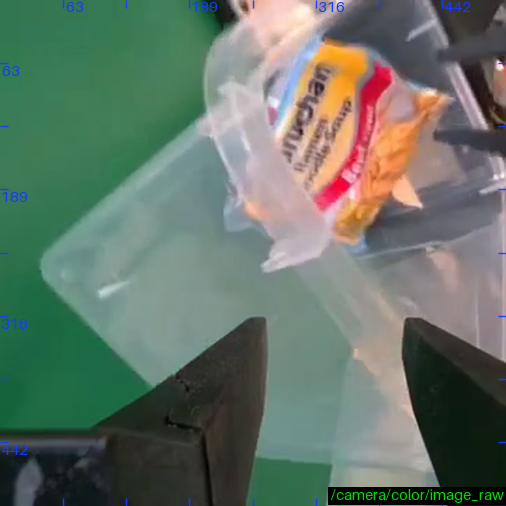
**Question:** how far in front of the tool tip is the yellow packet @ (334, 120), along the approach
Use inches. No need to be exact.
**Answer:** 8 inches or so.

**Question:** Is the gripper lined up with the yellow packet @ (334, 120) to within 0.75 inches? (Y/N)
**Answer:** N.

